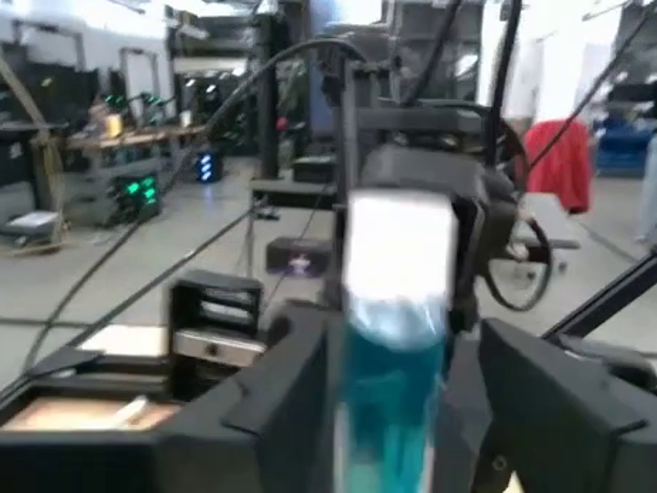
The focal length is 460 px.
pixel <75, 144> or pixel <176, 73> farther away = pixel <176, 73>
pixel <19, 219> range from camera (feet) = 13
measured depth of pixel <152, 156> (feet) = 17
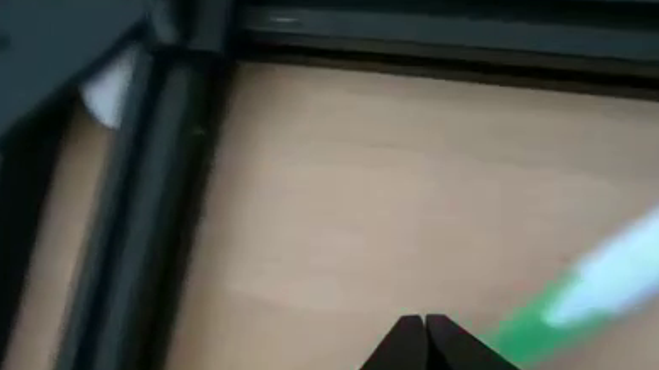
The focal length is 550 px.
pixel <430, 158> or pixel <19, 84> farther away = pixel <19, 84>
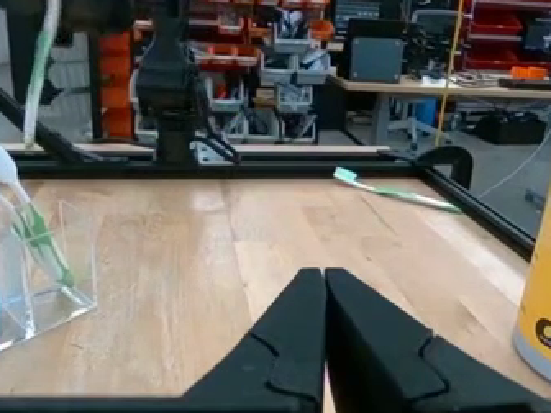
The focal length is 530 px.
pixel <384, 63> or pixel <545, 133> farther away = pixel <545, 133>
